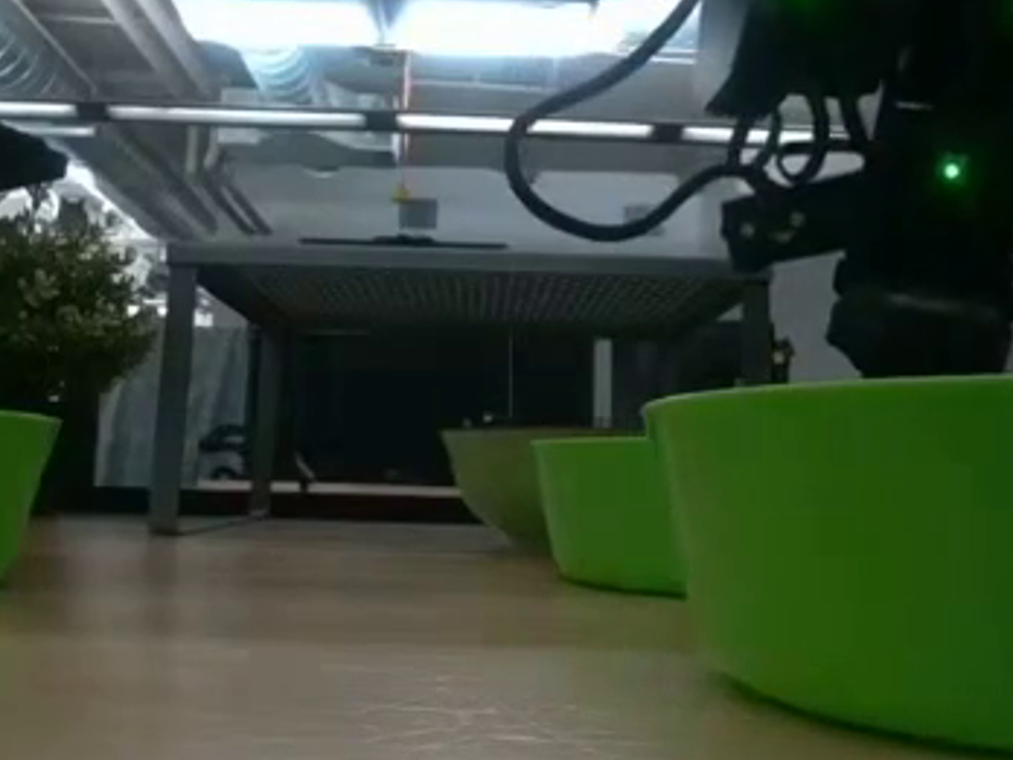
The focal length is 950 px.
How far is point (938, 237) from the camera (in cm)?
35.4
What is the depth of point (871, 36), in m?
0.33
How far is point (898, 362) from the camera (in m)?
0.31
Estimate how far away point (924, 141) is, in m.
0.35
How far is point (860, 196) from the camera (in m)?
0.36
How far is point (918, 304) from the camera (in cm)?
30.3
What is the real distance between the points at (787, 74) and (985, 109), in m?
0.07
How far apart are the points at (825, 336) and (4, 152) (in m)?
0.33
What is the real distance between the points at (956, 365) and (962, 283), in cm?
3.0
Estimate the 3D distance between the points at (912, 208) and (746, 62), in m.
0.09
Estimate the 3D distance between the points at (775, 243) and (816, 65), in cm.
6.6
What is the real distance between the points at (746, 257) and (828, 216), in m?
0.04
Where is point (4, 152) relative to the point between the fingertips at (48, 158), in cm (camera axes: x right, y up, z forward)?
-0.8, -0.3, -2.1
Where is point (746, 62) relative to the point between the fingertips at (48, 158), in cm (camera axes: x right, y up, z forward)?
28.1, 1.8, -6.9
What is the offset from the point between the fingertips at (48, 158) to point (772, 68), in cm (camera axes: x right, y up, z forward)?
29.1, 1.6, -6.8
